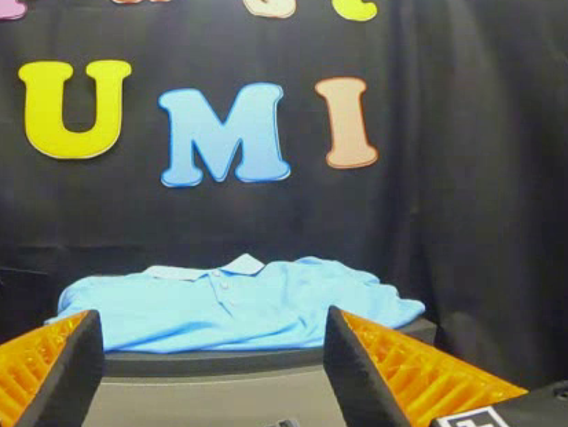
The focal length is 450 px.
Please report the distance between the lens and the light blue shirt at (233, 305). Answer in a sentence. Relative to the camera, the light blue shirt at (233, 305) sits at a depth of 470 millimeters.
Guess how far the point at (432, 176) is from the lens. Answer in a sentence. As far as I can tell, the point at (432, 176) is 1170 millimeters from the camera.
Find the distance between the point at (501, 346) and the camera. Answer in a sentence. Relative to the camera, the point at (501, 346) sits at a depth of 922 millimeters.
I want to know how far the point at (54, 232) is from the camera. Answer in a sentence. Seen from the camera, the point at (54, 232) lies at a depth of 1072 millimeters.
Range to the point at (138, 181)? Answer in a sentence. The point at (138, 181) lies at roughly 1148 millimeters from the camera.
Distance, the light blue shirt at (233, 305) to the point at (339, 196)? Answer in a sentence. distance from the light blue shirt at (233, 305) to the point at (339, 196) is roughly 810 millimeters
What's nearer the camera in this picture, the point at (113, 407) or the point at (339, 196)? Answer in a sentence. Between the point at (113, 407) and the point at (339, 196), the lens is nearest to the point at (113, 407).
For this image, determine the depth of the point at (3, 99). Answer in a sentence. In camera coordinates, the point at (3, 99) has a depth of 1021 millimeters.
